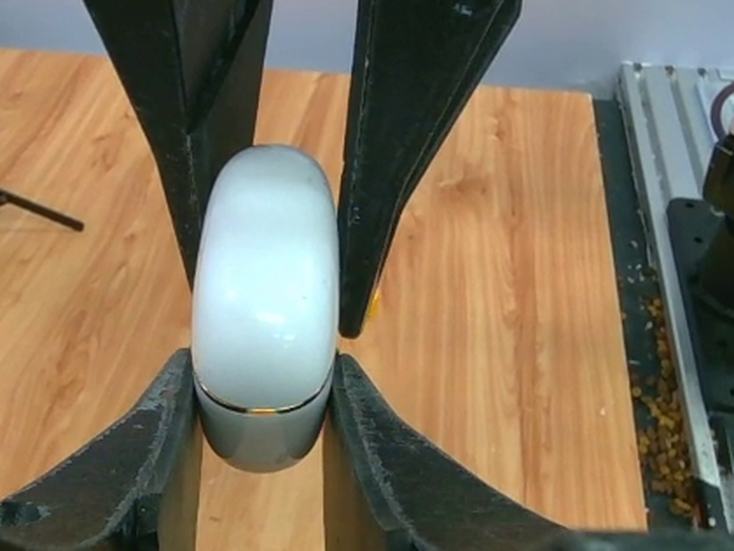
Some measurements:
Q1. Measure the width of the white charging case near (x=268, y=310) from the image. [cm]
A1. 2.2 cm

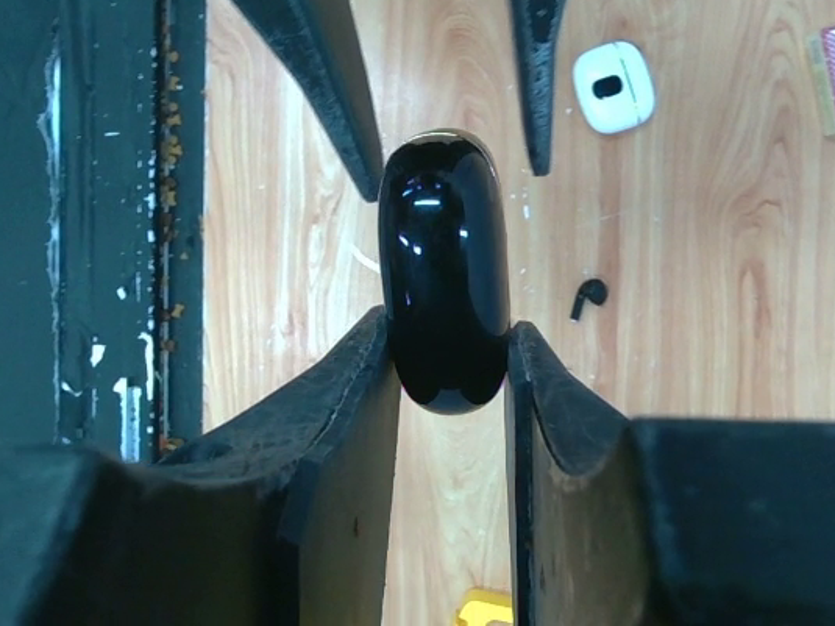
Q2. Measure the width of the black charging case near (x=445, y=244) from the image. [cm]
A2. 2.2 cm

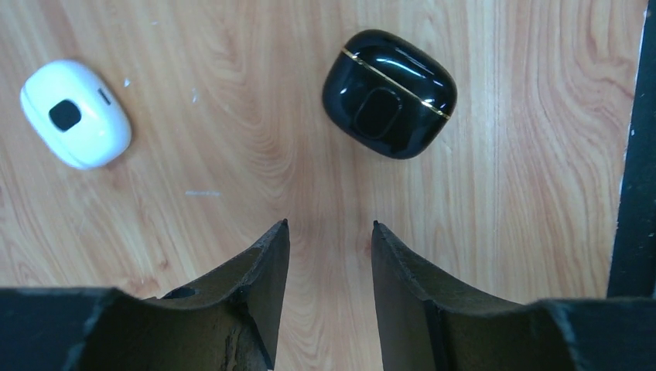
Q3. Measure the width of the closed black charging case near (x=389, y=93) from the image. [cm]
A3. 5.1 cm

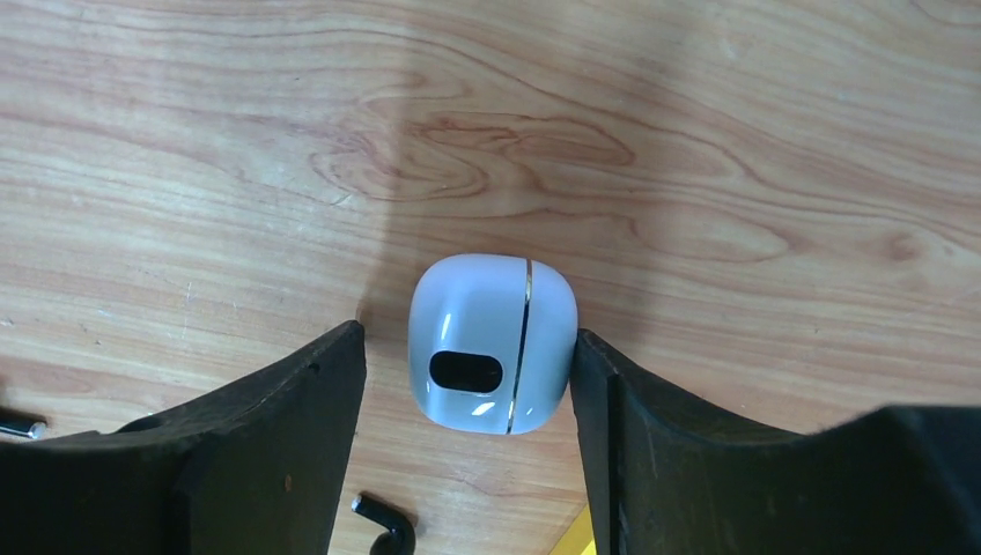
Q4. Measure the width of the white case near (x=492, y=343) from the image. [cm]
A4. 4.5 cm

